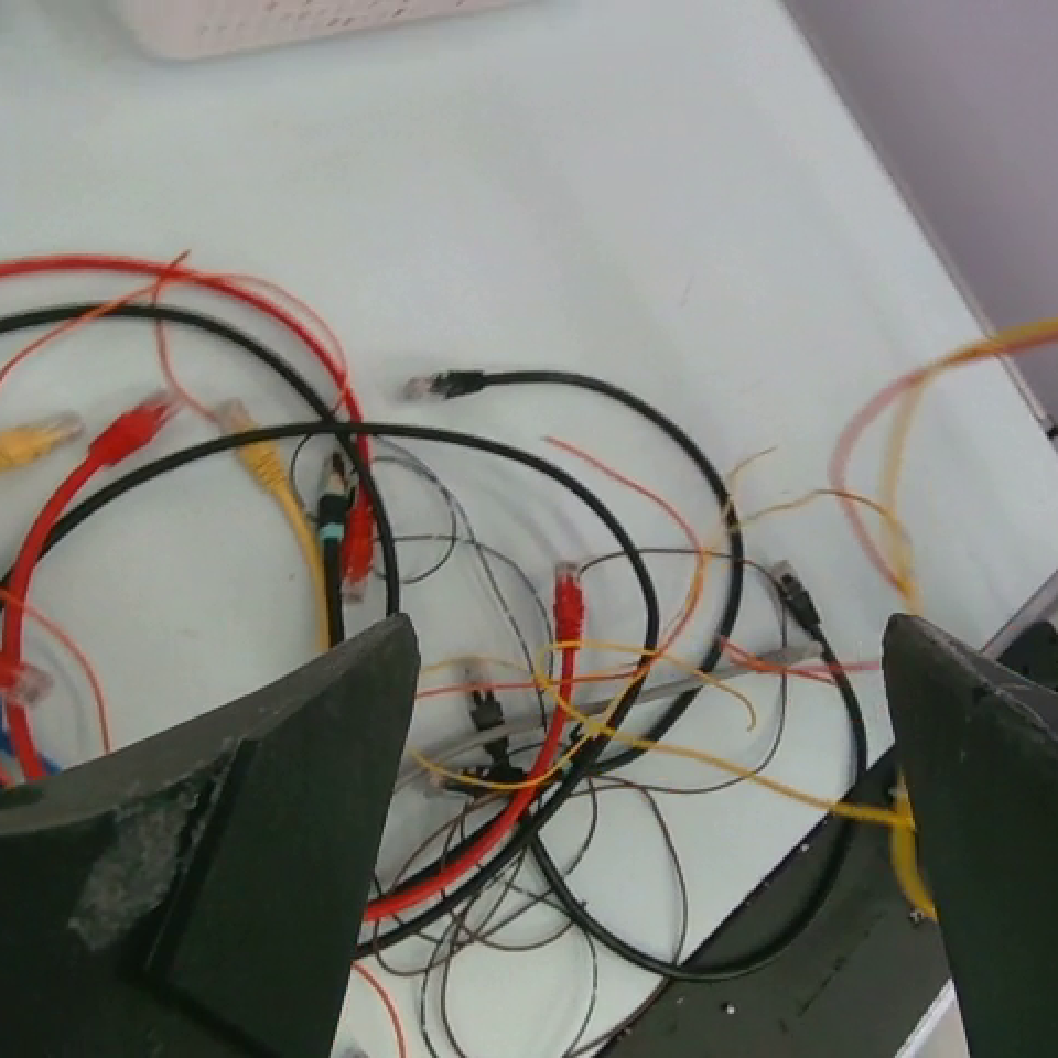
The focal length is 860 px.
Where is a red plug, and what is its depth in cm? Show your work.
Pixel: (133, 428)
Edges: (91, 458), (176, 402)
Span in pixels = √((176 - 91)² + (458 - 402)²) = 102 px
Physical span ≈ 4.4 cm
Distance from the camera = focal length · physical span / span in pixels = 860 · 4.4 / 102 = 37.1 cm
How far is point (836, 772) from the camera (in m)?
0.495
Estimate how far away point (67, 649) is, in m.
0.332
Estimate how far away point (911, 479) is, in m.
0.595
